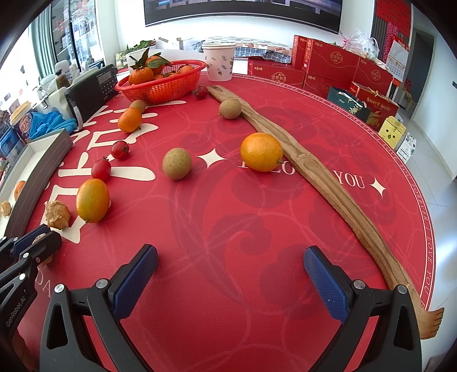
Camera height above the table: 11.6cm
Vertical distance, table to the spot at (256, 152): 2.5cm
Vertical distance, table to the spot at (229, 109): 1.7cm
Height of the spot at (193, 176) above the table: 0.0cm
